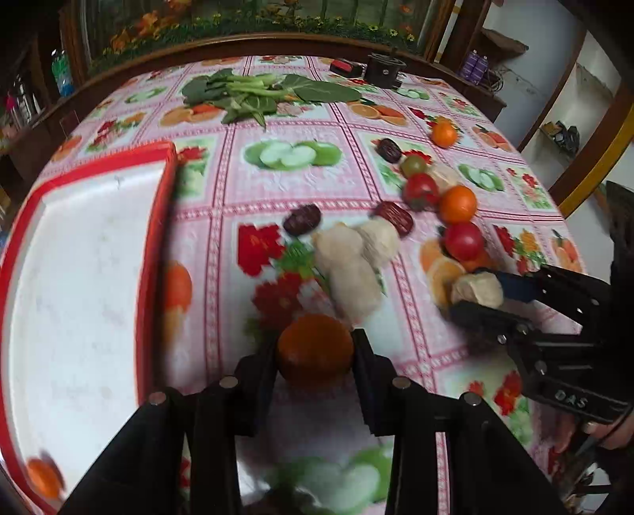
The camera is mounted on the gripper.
Between the red-rimmed white tray located at (157, 245) and the tablecloth located at (285, 186), the one that comes first in depth is the red-rimmed white tray.
Between point (182, 96) and point (149, 245), the one that comes first in depth is point (149, 245).
Between point (399, 127) and point (461, 407), the one that comes first in depth is point (461, 407).
Between point (265, 302) and point (382, 192), the one that comes first in depth is point (265, 302).
